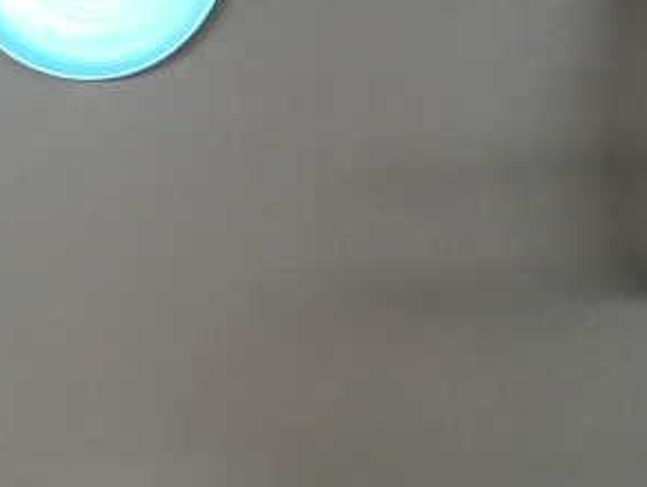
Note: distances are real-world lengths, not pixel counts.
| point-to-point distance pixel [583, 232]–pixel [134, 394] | 334 millimeters |
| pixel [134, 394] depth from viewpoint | 609 millimeters |
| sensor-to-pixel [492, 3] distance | 580 millimeters |
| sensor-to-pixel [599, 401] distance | 643 millimeters |
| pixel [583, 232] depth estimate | 617 millimeters |
